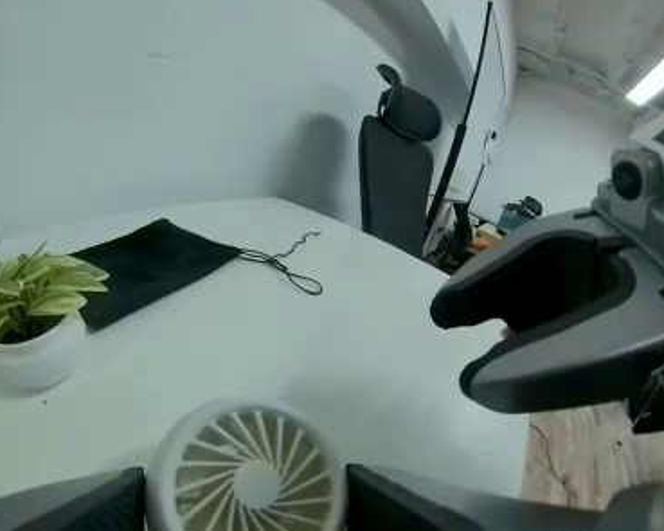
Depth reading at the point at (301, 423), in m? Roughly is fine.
0.09 m
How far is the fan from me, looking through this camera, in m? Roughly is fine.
0.07 m
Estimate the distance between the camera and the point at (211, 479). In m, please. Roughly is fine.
0.07 m
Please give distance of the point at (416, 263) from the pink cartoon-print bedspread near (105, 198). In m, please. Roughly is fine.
This image doesn't seem to have a pink cartoon-print bedspread in it.
